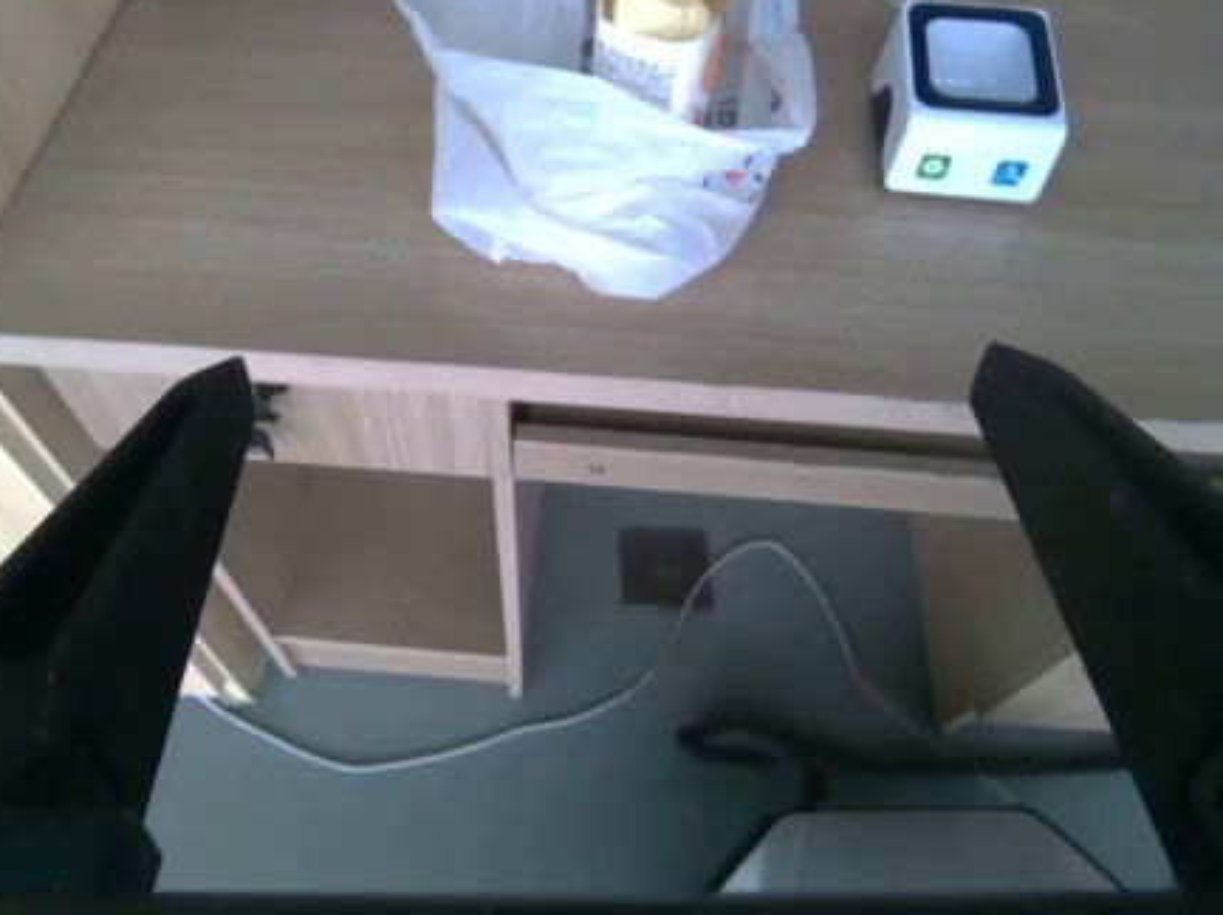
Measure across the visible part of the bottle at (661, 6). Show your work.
Actual size ≈ 6.3 cm
Edges: (598, 0), (722, 13)
Size in the image = sqrt((722 - 598)^2 + (13 - 0)^2) = 125 px
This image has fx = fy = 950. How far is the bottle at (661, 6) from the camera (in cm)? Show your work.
Depth = focal length * actual size / size in the image = 950 * 6.3 / 125 = 47.9 cm
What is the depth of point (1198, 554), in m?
0.090
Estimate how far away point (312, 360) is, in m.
0.518
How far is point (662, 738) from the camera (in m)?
1.094
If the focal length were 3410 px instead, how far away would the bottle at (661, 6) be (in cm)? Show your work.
Depth = focal length * actual size / size in the image = 3410 * 6.3 / 125 = 171.9 cm
